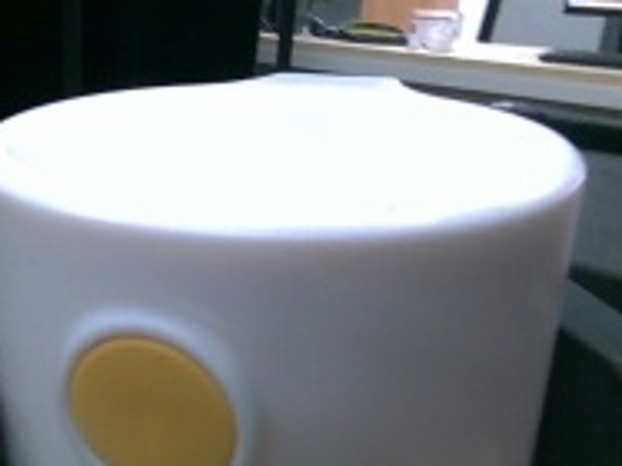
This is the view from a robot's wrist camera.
[request] Which is farther out, the spot at pixel (603, 38) or the spot at pixel (367, 367)?
[reply] The spot at pixel (603, 38).
[request] 0.03 m: is the spot at pixel (364, 417) farther than that from the camera?
[reply] Yes.
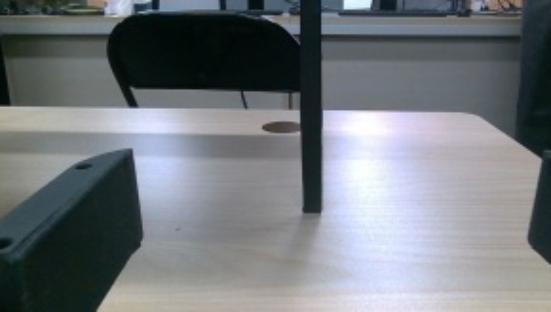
[request] Which is farther out, the spot at pixel (346, 204) or the spot at pixel (513, 158)?
[reply] The spot at pixel (513, 158).
[request] 0.1 m: is the spot at pixel (386, 286) farther than that from the camera?
[reply] Yes.
